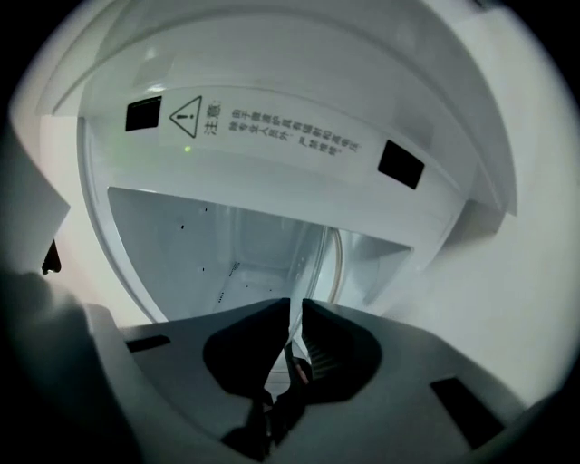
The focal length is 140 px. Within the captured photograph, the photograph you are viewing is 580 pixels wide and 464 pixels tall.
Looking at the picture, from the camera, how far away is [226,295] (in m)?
0.297

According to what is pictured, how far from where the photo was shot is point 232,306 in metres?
0.286

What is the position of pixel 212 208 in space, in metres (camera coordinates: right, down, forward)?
(-0.145, -0.039, 0.229)

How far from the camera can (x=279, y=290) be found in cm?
35.8

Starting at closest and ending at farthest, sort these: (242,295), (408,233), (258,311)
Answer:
(408,233), (258,311), (242,295)

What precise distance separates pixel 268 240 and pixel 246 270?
11.6 cm

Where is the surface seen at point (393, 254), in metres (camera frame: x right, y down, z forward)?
(0.081, 0.019, 0.093)

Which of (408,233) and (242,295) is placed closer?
(408,233)

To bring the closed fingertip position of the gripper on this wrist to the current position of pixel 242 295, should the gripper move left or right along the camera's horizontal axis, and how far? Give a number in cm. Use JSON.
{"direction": "left", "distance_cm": 11.8}

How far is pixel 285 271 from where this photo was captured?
395 mm

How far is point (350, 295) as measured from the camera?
0.142 meters

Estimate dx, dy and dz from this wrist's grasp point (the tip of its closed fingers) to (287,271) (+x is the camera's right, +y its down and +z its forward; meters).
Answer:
(-0.004, 0.069, 0.288)

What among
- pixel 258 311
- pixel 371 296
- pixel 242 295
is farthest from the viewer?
pixel 242 295

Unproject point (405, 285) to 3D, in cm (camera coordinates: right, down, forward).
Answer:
(9.0, 4.4, 8.5)

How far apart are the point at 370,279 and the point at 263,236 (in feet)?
0.881

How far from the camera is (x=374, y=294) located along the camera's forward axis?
107mm

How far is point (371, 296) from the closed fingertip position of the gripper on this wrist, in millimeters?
82

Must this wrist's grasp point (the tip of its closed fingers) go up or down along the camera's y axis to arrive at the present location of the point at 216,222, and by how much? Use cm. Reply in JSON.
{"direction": "up", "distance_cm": 6.8}

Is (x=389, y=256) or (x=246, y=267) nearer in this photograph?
(x=389, y=256)

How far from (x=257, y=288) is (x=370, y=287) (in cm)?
30.6

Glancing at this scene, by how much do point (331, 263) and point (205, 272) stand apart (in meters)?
0.224

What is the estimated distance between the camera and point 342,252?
0.171 meters

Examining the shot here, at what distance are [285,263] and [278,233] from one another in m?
0.101

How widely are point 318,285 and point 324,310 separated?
0.156 meters

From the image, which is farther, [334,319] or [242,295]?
[242,295]

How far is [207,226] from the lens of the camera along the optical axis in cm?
22.3

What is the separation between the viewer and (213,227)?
0.797ft
